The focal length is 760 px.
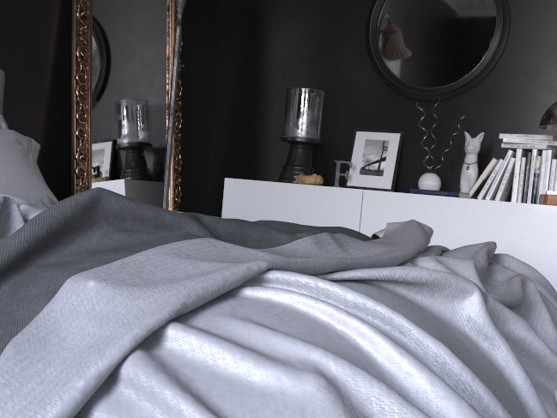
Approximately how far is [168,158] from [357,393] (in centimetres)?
306

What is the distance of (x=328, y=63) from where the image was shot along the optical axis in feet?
17.0

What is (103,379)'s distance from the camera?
102cm

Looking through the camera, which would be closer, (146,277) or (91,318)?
(91,318)

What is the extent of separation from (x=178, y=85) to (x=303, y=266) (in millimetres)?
3711

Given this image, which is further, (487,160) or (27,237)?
(487,160)

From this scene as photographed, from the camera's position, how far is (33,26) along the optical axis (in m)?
3.99

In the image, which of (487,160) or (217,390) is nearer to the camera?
(217,390)

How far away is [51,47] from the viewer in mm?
4104

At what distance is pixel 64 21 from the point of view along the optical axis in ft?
13.7

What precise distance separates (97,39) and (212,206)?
5.44ft

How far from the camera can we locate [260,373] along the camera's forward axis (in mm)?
1033

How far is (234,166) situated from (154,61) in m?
1.05

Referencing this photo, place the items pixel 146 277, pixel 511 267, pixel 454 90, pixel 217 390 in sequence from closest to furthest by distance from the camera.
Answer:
1. pixel 217 390
2. pixel 146 277
3. pixel 511 267
4. pixel 454 90

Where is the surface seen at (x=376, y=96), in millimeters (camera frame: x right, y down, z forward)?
(642, -737, 5011)

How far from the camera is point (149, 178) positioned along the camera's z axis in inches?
186

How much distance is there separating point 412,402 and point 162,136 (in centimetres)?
391

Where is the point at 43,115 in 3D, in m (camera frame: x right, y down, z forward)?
(-1.25, -0.50, 4.09)

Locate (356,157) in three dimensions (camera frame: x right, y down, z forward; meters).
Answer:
(0.51, -0.34, 5.00)

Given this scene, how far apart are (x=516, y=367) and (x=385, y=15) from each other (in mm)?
3726

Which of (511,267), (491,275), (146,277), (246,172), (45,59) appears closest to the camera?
(146,277)

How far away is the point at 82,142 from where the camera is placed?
164 inches

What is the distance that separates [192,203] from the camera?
5435mm
